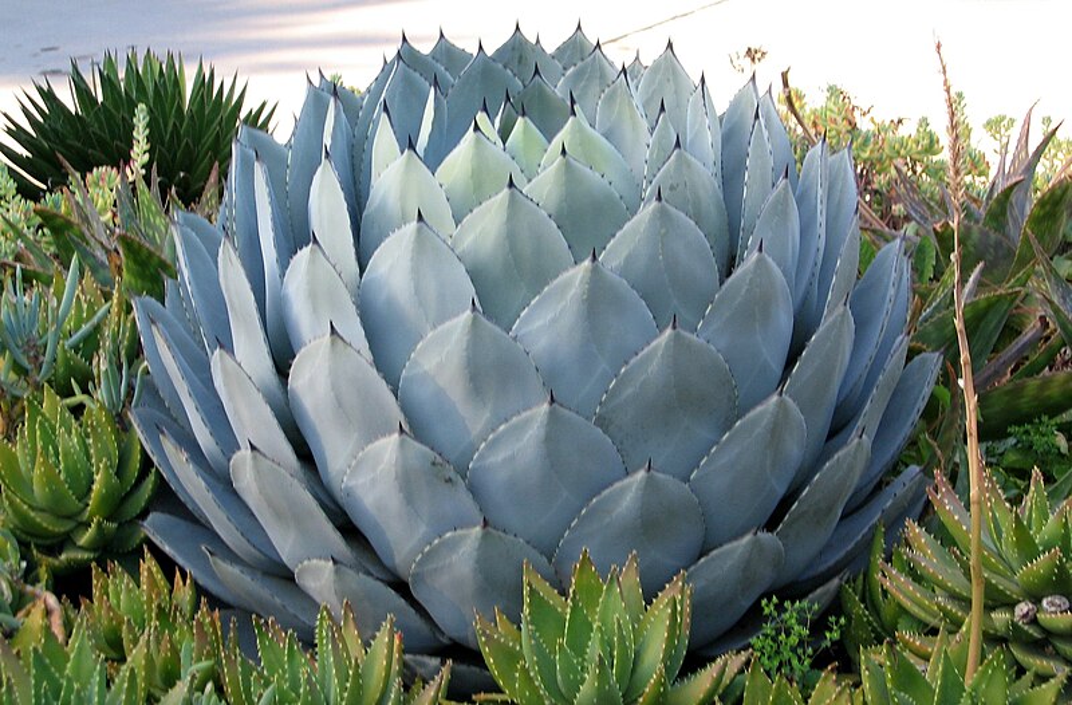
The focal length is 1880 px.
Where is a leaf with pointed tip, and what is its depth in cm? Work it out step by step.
Position in the image: (410, 294)
Edges: (381, 371), (434, 233)
Apparent span = √((434 - 381)² + (371 - 233)²) = 148 px
True span ≈ 13.0 cm
Distance = focal length × true span / apparent span = 1880 × 13.0 / 148 = 165.1 cm
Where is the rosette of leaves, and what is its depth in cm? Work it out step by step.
Position in the image: (528, 354)
Edges: (153, 367), (930, 354)
Apparent span = √((930 - 153)² + (367 - 354)²) = 777 px
True span ≈ 69.6 cm
Distance = focal length × true span / apparent span = 1880 × 69.6 / 777 = 168.4 cm
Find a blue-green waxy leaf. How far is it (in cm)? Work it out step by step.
Position in the image: (249, 331)
Edges: (223, 241), (284, 424)
Apparent span = √((284 - 223)² + (424 - 241)²) = 193 px
True span ≈ 17.6 cm
Distance = focal length × true span / apparent span = 1880 × 17.6 / 193 = 171.4 cm
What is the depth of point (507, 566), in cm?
164.3
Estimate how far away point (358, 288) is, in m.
1.705
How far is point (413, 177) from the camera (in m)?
1.687
